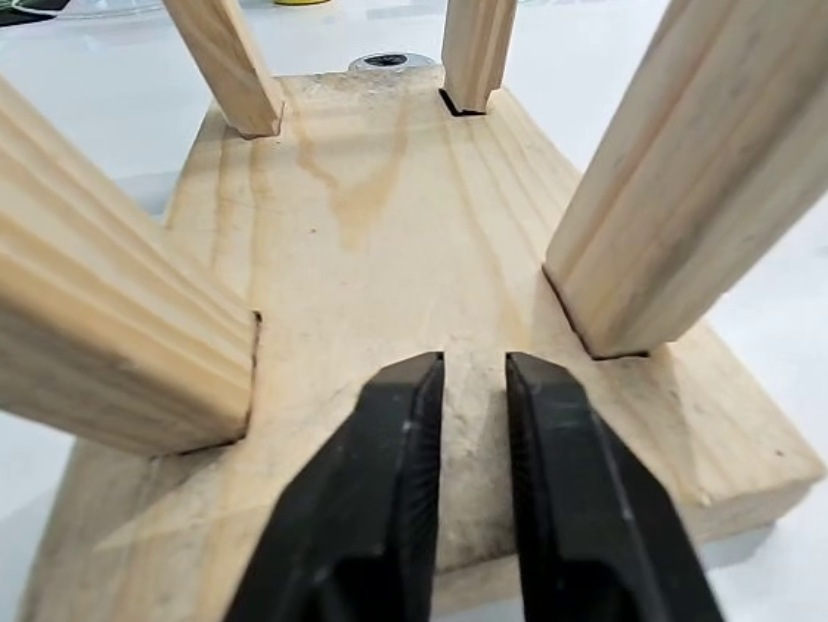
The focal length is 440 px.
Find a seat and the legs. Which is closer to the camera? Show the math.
Seat: at (354, 200), depth ≈ 15.7 cm
Legs: at (725, 141), depth ≈ 7.2 cm
Comparison: 7.2 < 15.7
Closer: legs
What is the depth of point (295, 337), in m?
0.112
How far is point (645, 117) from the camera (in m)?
0.088
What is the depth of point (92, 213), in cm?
6.7
